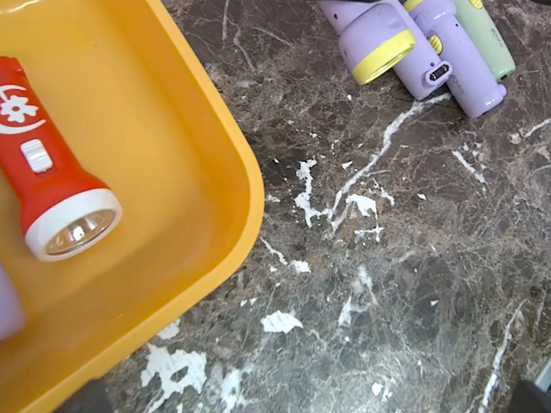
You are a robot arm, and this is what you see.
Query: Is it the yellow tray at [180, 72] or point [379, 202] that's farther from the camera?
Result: Point [379, 202] sits farther back.
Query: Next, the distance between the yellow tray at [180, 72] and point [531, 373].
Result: Just about 329 millimeters.
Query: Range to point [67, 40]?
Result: Point [67, 40] sits about 287 millimeters away.
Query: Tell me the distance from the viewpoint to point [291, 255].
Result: I'd say 291 millimeters.
